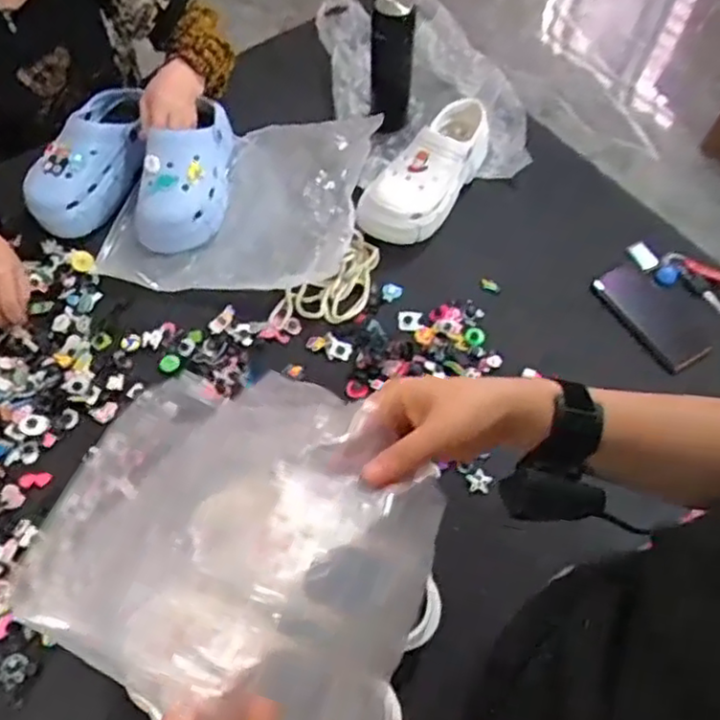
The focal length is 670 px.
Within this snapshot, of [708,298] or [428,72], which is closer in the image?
[708,298]

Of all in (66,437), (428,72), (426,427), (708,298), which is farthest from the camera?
(428,72)

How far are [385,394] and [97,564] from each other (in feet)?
1.577

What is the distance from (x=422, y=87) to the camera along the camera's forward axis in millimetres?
1276

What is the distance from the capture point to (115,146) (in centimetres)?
93.1

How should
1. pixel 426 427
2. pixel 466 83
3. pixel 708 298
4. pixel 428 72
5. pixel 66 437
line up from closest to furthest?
pixel 426 427, pixel 66 437, pixel 708 298, pixel 466 83, pixel 428 72

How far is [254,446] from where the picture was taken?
2.601ft

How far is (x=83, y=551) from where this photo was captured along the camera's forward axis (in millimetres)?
745

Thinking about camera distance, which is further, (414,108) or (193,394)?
(414,108)

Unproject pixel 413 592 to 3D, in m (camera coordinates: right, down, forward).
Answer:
(0.052, 0.228, 0.658)

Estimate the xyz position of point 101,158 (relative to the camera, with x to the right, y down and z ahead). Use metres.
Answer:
(-0.356, -0.278, 0.925)

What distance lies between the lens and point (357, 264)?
93.2 cm

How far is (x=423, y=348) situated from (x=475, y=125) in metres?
0.402

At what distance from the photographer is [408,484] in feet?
1.374

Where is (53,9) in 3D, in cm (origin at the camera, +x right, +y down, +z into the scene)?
(-46.3, -53.0, 101.2)

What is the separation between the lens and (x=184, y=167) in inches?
35.84

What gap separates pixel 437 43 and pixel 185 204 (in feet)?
1.785

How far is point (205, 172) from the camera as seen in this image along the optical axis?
3.043 ft

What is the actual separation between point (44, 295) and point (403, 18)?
0.637 meters

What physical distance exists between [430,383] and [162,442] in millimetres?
466

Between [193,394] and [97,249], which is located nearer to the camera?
[193,394]

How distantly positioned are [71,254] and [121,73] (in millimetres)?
388

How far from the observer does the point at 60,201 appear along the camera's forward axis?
91.4cm
